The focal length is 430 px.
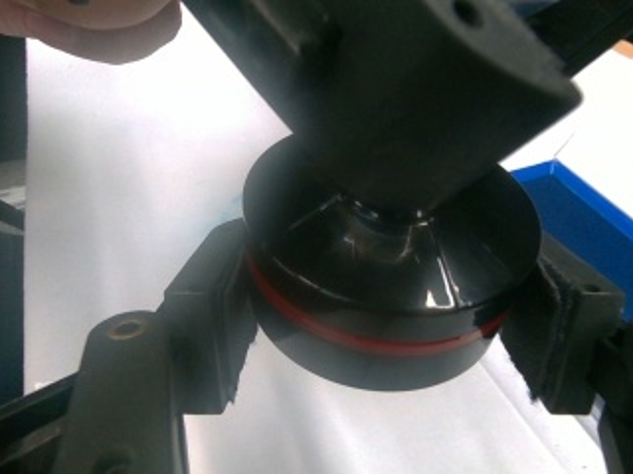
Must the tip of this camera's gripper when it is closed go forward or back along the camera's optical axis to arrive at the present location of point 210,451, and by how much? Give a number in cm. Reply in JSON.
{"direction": "forward", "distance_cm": 2.6}

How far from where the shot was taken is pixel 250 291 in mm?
89

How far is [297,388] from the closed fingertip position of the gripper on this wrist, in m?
0.067

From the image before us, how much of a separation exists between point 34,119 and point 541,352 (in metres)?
0.288

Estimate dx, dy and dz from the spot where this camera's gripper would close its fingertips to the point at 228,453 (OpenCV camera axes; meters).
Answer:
(-0.042, 0.062, 0.026)

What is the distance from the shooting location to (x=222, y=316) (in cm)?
7.5

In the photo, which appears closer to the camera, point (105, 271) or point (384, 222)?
point (384, 222)

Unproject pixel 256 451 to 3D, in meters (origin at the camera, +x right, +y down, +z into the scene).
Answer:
(-0.019, 0.069, 0.138)

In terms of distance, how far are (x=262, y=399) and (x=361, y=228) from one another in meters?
0.097

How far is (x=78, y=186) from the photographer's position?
22.0cm

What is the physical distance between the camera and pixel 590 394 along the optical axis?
0.075m

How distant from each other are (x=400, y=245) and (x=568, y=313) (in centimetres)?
3.1

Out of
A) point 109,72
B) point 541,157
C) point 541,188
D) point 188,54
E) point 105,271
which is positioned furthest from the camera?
point 188,54

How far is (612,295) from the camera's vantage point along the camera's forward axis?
0.224 feet

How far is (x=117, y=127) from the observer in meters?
0.258

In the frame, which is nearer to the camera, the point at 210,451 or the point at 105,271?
the point at 210,451

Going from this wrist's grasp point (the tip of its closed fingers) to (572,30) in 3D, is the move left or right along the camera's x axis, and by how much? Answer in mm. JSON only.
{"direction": "right", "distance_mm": 26}

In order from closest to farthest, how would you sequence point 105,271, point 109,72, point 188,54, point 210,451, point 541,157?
point 210,451, point 105,271, point 541,157, point 109,72, point 188,54

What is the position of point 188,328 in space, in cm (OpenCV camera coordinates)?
(-2.1, 1.5, 7.2)

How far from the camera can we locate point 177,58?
32.2 centimetres

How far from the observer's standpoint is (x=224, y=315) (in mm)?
75

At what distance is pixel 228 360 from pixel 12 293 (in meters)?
0.185

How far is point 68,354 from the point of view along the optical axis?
0.158m

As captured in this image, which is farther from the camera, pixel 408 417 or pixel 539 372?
pixel 408 417

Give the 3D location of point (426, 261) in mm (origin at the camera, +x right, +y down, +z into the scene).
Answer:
(19, 4, 73)

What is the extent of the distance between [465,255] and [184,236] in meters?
0.153

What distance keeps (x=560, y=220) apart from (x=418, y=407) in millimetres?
120
